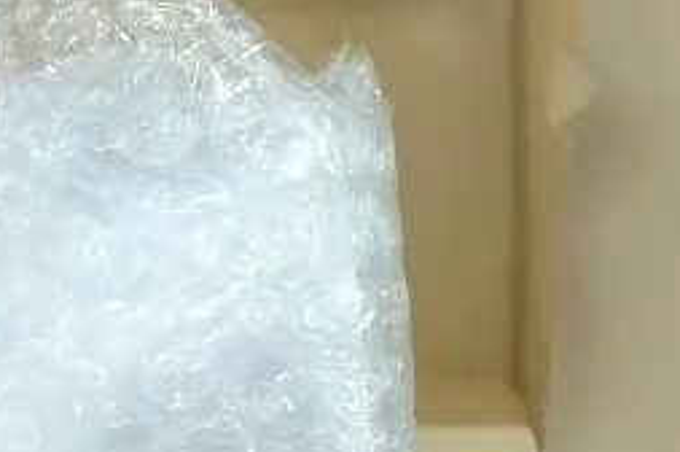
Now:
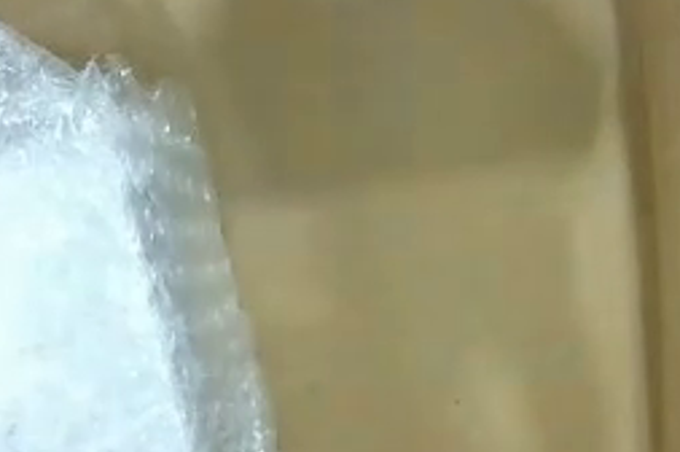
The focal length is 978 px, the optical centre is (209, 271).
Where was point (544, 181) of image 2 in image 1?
[459, 19]
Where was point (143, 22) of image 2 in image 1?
out of view
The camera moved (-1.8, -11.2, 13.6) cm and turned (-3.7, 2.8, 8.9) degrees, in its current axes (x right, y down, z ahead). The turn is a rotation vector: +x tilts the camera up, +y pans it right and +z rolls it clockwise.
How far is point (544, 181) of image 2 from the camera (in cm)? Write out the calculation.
In image 1: (459, 19)
Lens distortion: too large to triangulate
Estimated depth ~ 22.3 cm
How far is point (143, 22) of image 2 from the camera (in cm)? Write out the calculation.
In image 1: out of view, so can't triangulate
Estimated depth ~ 22.4 cm
